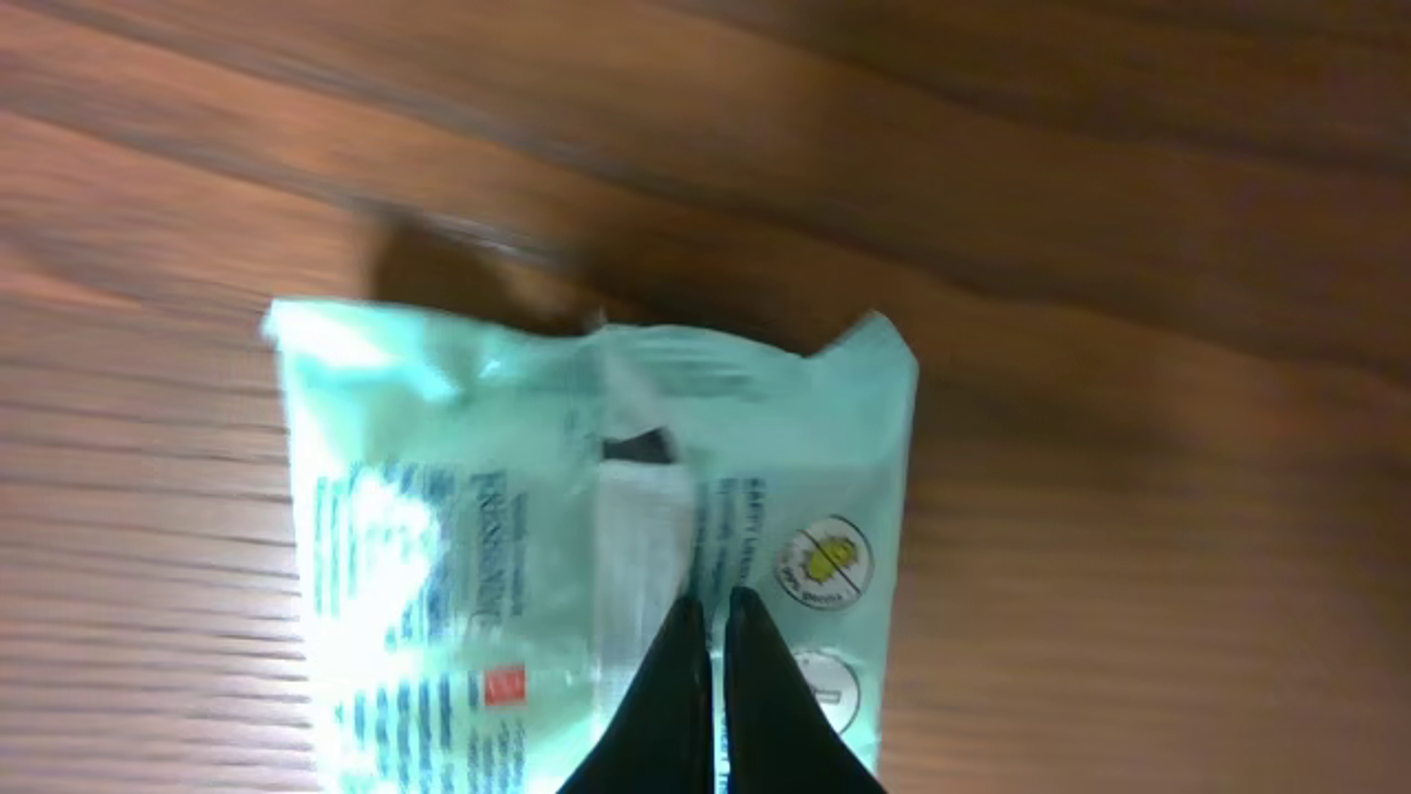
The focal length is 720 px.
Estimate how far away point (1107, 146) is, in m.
0.109
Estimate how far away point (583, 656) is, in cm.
10.2
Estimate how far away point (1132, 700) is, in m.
0.127
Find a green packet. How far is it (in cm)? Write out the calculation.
Position in the image: (545, 484)
Endpoints: (299, 545), (896, 562)
Apparent span = √((896 - 299)² + (562 - 545)²) = 597 px
Real span ≈ 8.7 cm
Distance from the camera = focal length × real span / apparent span = 720 × 8.7 / 597 = 10.5 cm
